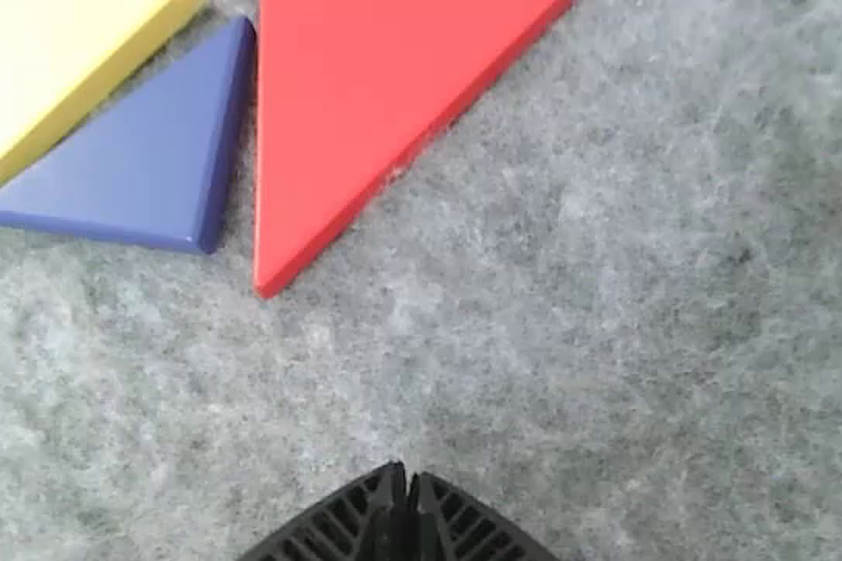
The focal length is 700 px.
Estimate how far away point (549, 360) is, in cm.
13.8
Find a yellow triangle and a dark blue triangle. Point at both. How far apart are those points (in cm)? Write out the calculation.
Yellow triangle: pixel (37, 62), depth: about 14.1 cm
Dark blue triangle: pixel (141, 177), depth: about 13.7 cm
Offset in the image plane: about 3.4 cm
Depth offset = 14.1 - 13.7 = 0.4 cm
Total distance = sqrt(offset in the image plane^2 + depth offset^2) = sqrt(3.4^2 + 0.4^2) = 3.4 cm
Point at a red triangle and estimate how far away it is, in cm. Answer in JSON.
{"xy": [362, 78], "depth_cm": 13.8}
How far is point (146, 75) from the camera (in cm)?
14.6
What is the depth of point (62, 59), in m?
0.14
